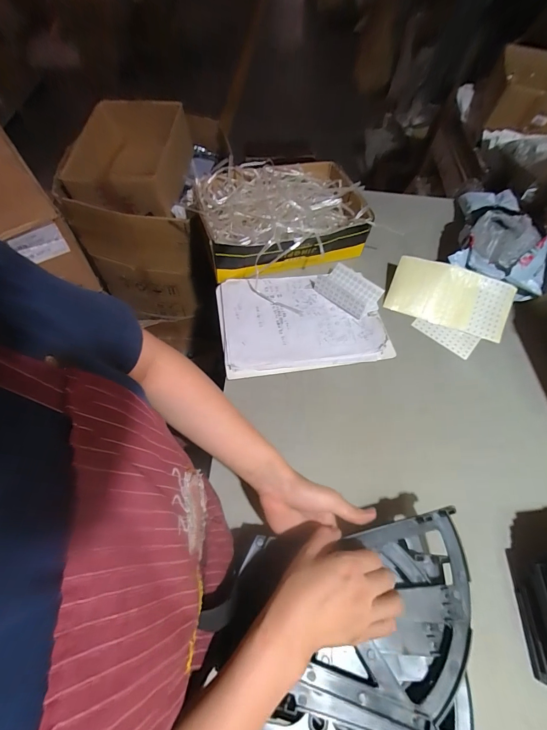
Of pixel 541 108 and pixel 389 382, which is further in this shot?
pixel 541 108

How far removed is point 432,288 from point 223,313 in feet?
1.428

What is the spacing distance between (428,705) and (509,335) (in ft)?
2.028

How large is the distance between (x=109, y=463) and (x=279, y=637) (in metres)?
0.235

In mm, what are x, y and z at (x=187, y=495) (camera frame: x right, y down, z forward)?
(-80, 121, 302)

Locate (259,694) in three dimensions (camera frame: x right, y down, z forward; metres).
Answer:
(-0.012, 0.282, 0.280)

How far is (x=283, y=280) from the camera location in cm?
70.3

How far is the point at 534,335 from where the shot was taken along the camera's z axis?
72.0cm

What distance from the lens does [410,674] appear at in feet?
1.181

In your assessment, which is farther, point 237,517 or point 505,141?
point 505,141

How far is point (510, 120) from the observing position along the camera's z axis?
98.7 cm

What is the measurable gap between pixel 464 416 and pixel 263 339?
15.09 inches

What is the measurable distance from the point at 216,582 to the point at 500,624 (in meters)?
0.382

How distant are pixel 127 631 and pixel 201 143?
126.4 centimetres

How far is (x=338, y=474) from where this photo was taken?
0.513 m

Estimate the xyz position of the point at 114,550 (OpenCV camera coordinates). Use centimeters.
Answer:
(-9.2, 10.7, 18.9)

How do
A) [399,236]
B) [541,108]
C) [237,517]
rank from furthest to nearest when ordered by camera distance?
[541,108], [399,236], [237,517]

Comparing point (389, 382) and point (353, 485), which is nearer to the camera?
point (353, 485)

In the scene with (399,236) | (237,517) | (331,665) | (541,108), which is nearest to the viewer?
(331,665)

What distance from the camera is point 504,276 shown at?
2.198 ft

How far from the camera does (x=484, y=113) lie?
103.0 centimetres

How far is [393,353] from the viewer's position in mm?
632

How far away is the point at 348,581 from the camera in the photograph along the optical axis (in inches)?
12.77
